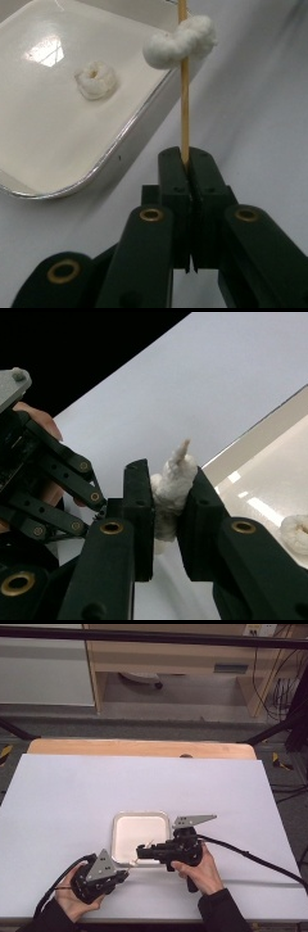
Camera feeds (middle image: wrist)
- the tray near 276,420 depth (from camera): 207 millimeters
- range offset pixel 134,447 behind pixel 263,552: 239 millimeters
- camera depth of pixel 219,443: 240 millimeters
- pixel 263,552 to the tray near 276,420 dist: 167 millimeters
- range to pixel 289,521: 155 millimeters
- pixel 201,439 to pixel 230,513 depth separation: 66 millimeters
